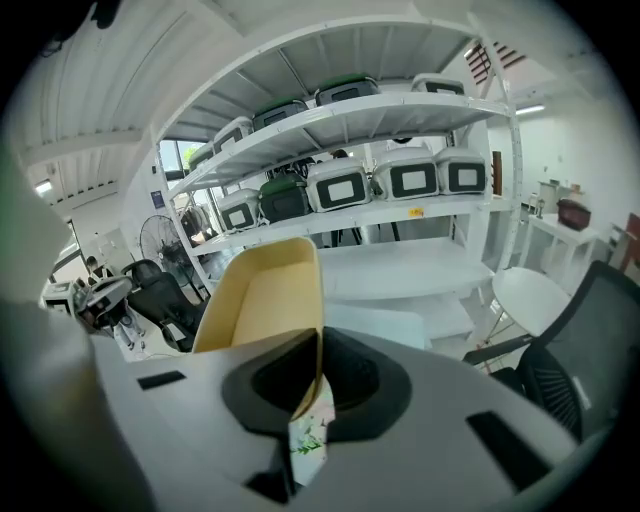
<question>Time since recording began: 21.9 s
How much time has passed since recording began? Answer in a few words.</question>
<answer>21.9 seconds</answer>
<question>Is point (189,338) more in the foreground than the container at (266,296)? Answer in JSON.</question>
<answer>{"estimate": false}</answer>
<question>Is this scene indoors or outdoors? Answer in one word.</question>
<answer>Indoors</answer>
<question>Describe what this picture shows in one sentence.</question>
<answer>A fisheye view shows a gripper holding a yellowish tray in a white room, with a metal shelving unit of lidded bins behind it and office chairs on either side.</answer>
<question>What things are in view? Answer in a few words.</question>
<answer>Gripper, yellowish tray, shelves, lidded bins, chairs, fan, white table</answer>
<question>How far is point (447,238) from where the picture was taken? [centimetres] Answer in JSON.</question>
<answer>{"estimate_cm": 102.7}</answer>
